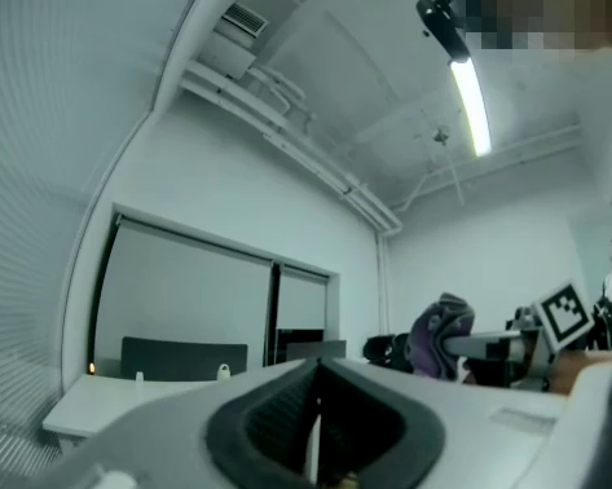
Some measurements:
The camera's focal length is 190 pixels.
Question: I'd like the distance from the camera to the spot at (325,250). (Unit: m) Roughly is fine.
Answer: 2.30 m.

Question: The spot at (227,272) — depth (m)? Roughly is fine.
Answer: 1.56 m.

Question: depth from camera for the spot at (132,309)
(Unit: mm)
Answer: 1002 mm.

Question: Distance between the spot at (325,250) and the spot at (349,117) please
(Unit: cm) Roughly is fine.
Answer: 179 cm.

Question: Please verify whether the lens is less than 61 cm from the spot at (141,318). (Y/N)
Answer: N.

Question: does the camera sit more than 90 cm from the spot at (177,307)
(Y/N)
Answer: Y.

